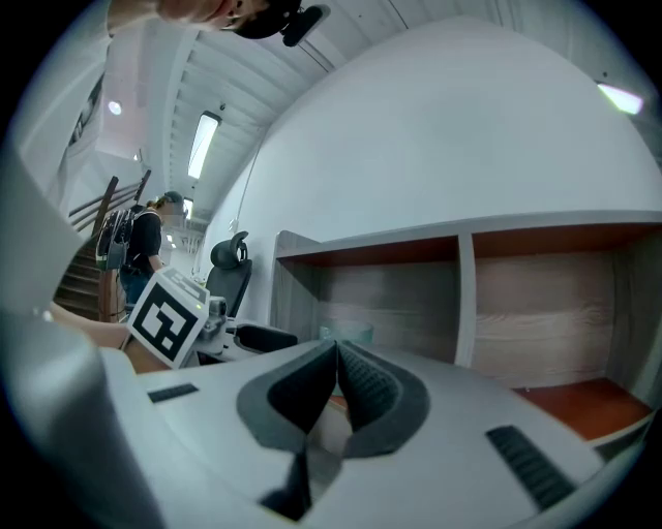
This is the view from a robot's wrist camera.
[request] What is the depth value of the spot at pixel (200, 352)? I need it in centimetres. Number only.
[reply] 10.5
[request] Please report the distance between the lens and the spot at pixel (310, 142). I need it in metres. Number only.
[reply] 0.590
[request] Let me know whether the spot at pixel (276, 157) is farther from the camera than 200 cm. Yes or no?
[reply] No
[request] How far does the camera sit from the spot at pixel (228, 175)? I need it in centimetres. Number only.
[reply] 200.9
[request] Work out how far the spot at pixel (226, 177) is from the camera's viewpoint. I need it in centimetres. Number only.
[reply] 205.2
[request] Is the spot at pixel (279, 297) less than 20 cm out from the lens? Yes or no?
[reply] No
